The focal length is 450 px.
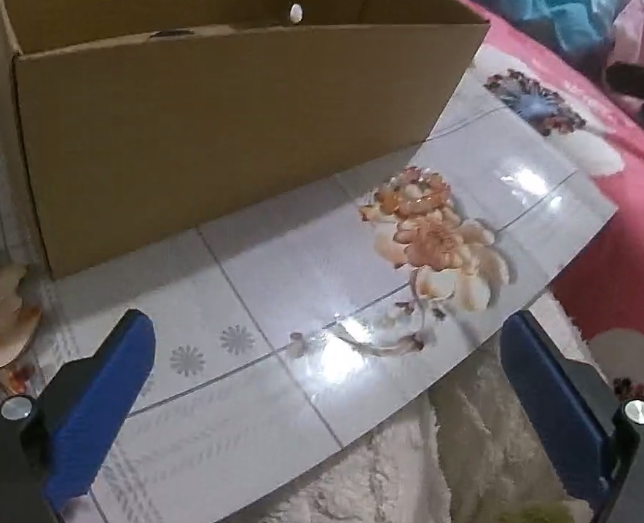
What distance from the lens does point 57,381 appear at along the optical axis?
0.080 metres

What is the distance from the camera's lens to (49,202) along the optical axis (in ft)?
0.474

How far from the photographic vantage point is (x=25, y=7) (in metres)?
0.232

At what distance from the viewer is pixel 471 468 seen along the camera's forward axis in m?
0.254

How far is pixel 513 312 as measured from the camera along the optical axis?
0.262m

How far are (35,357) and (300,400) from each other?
11.5cm

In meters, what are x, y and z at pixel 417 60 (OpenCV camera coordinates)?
(0.056, -0.116, 0.238)

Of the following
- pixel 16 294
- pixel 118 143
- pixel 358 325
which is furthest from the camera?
pixel 358 325

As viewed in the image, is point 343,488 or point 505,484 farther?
point 505,484

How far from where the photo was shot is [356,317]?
0.226 metres

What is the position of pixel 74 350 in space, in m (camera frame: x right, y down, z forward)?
(-0.104, 0.041, 0.167)

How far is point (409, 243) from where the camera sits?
272 mm

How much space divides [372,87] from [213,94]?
0.105 metres

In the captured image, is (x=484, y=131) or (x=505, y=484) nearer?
(x=505, y=484)

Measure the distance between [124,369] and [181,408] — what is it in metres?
0.082

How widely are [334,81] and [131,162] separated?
0.344 ft

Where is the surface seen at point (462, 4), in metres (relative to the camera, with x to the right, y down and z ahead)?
(0.104, -0.184, 0.276)

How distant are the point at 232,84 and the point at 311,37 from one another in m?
0.039

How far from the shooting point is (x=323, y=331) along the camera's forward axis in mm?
215

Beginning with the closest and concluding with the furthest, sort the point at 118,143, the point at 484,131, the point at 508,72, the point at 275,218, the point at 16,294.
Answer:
1. the point at 118,143
2. the point at 16,294
3. the point at 275,218
4. the point at 484,131
5. the point at 508,72

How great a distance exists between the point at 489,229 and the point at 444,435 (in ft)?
0.482

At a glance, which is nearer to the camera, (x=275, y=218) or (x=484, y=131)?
(x=275, y=218)

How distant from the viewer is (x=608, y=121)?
0.495m
